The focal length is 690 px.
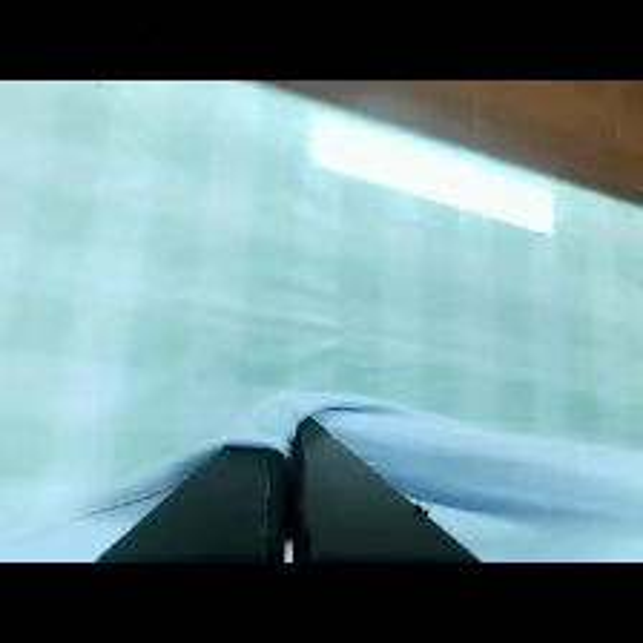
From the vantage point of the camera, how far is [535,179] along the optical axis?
642 mm

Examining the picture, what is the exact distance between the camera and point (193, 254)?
0.486 m

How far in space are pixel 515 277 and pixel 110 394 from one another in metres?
0.362

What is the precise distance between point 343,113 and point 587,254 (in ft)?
0.878

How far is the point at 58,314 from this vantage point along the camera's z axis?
439 mm

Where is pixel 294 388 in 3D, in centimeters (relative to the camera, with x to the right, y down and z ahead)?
(-0.4, 4.0, 49.4)

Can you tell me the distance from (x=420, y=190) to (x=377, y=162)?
4.5 centimetres

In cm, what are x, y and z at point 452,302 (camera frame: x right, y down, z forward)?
(12.6, -2.5, 56.9)

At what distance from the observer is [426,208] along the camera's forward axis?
1.909 feet

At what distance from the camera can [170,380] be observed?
1.501 ft

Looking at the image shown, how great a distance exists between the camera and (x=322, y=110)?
1.859ft

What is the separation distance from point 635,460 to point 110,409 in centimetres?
44.8

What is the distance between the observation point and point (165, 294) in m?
0.472

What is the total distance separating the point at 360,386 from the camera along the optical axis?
0.516 meters

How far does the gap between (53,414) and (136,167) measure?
18.2 cm

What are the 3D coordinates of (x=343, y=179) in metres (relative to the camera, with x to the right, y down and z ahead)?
(0.035, -0.123, 0.553)

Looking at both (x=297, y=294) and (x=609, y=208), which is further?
(x=609, y=208)

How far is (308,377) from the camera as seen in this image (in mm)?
500

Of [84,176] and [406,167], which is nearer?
[84,176]

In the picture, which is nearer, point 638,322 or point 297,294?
point 297,294

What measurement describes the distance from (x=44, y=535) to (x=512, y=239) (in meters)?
0.447
